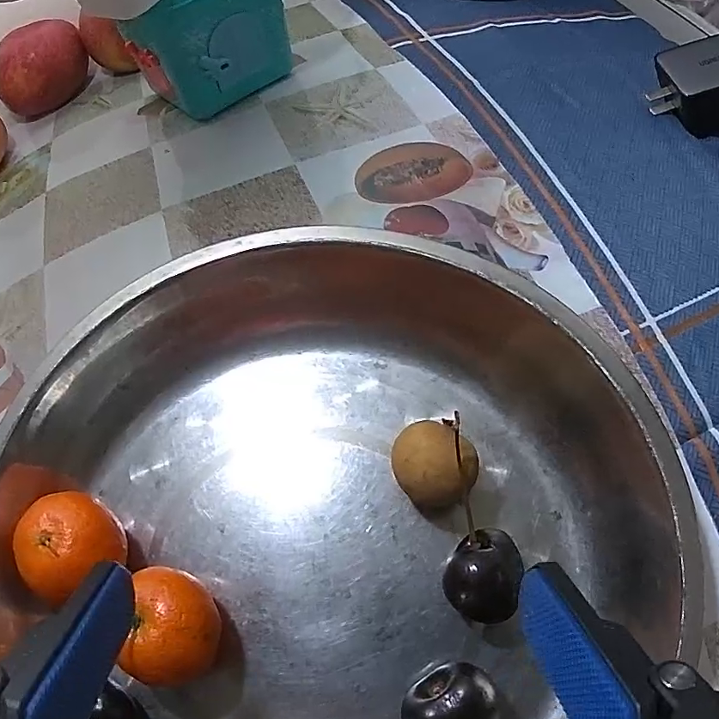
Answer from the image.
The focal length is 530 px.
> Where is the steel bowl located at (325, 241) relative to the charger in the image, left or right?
left
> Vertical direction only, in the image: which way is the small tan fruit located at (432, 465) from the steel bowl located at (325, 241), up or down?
down
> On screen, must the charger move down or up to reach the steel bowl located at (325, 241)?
down
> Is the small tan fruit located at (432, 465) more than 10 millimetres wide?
yes
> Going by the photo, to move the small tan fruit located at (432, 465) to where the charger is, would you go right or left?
right
